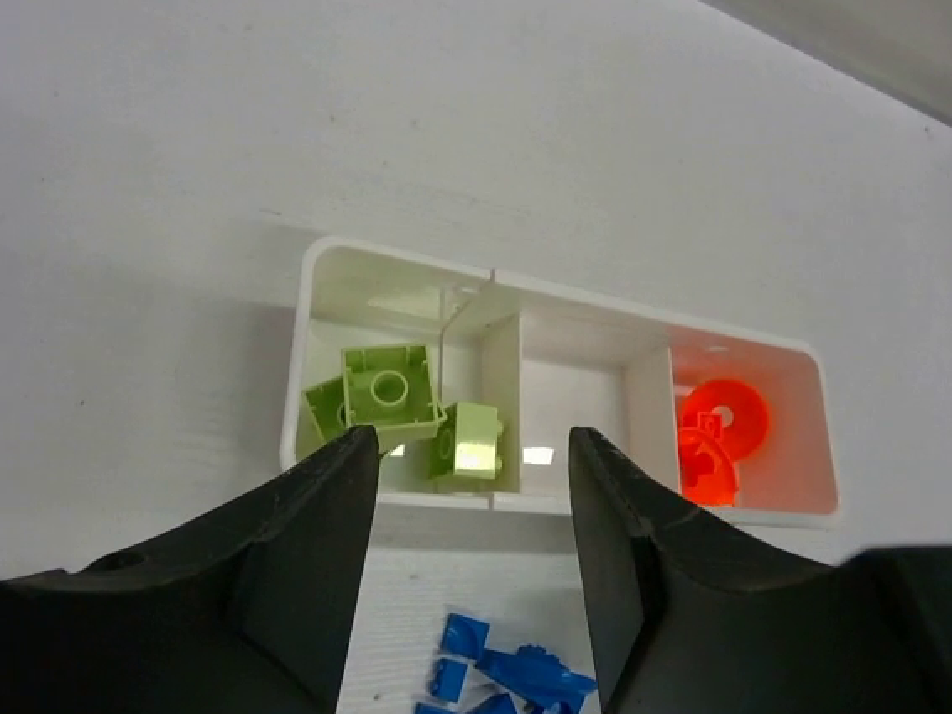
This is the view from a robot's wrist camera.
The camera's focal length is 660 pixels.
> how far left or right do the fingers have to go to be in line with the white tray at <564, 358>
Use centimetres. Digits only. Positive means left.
-3.6
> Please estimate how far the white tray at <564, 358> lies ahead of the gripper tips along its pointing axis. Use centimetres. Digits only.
14.1
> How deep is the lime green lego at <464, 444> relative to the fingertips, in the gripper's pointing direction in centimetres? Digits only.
6.6
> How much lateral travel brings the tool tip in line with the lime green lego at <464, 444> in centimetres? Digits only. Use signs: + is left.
1.2
